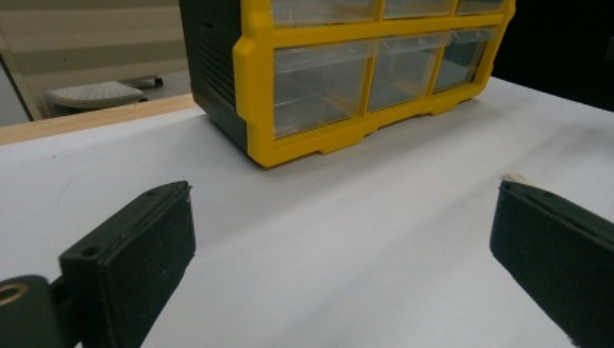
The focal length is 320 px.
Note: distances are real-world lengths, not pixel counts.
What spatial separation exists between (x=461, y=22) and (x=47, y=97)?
4.614 feet

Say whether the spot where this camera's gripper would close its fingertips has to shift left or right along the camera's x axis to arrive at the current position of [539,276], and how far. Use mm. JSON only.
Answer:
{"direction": "right", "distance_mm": 46}

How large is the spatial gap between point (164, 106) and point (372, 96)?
0.903 feet

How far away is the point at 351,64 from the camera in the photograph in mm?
299

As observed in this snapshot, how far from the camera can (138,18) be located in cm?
113.1

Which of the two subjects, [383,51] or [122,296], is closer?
[122,296]

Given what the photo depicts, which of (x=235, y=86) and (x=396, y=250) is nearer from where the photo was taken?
(x=396, y=250)

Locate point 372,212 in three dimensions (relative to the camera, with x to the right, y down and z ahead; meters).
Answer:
(0.054, 0.031, 0.258)

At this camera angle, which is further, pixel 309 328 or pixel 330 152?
pixel 330 152

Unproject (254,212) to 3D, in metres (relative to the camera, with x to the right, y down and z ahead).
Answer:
(-0.042, 0.030, 0.249)

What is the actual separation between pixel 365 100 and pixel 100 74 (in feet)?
3.910

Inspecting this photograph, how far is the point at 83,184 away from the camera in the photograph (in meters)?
0.262

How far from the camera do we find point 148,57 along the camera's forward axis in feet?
3.990

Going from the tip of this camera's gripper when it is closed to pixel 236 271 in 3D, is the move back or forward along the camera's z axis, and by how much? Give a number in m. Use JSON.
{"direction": "forward", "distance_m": 0.089}

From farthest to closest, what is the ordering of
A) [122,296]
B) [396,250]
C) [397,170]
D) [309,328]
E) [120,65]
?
[120,65] > [397,170] > [396,250] > [309,328] > [122,296]

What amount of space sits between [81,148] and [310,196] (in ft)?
0.755

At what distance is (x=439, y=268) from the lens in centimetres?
21.5

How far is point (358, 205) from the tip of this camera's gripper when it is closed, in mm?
156

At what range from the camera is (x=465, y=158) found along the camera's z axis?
0.337 meters

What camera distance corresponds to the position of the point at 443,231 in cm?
24.5

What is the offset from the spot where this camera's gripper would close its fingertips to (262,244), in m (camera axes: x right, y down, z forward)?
(-0.041, 0.042, 0.109)

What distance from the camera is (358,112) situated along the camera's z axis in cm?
34.0

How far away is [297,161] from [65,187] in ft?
0.651

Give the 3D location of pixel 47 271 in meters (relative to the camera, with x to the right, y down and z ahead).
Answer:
(-0.161, 0.060, 0.193)

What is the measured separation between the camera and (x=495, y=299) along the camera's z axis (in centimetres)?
19.8

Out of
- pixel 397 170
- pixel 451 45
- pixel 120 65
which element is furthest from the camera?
pixel 120 65

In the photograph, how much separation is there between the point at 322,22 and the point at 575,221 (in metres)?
0.234
